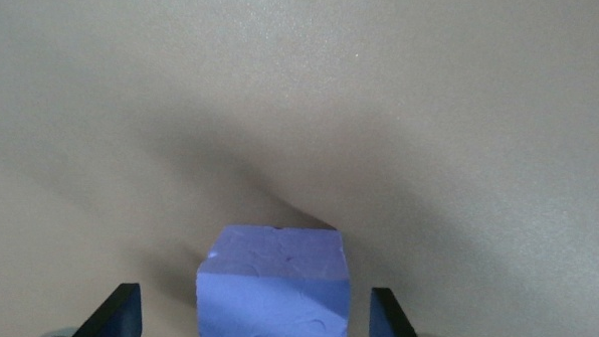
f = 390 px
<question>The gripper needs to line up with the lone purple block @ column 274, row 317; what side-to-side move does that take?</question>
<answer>right by 0.8 centimetres</answer>
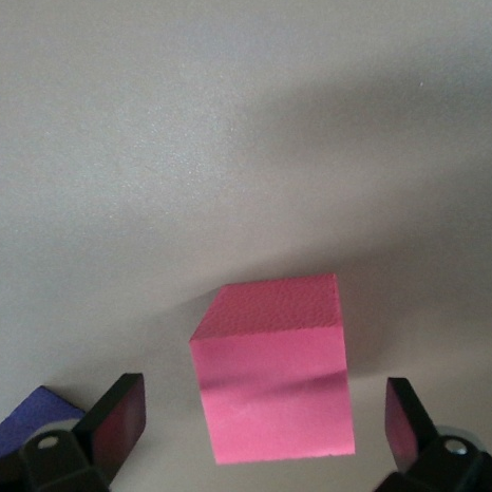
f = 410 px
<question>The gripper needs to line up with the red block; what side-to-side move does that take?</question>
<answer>right by 0.3 centimetres</answer>
